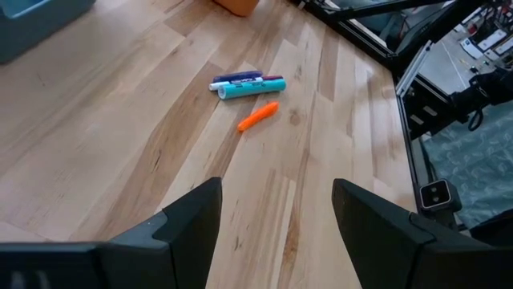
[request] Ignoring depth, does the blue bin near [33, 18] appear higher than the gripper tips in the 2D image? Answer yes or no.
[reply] Yes.
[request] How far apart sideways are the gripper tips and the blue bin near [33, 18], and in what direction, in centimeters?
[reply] 21.0 cm to the left.
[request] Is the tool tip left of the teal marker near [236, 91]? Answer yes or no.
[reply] No.
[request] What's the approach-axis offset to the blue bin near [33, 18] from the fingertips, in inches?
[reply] About 6.1 in.
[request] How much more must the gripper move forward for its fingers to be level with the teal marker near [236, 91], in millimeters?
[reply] About 254 mm.
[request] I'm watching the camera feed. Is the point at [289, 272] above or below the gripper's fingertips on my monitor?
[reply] Below.
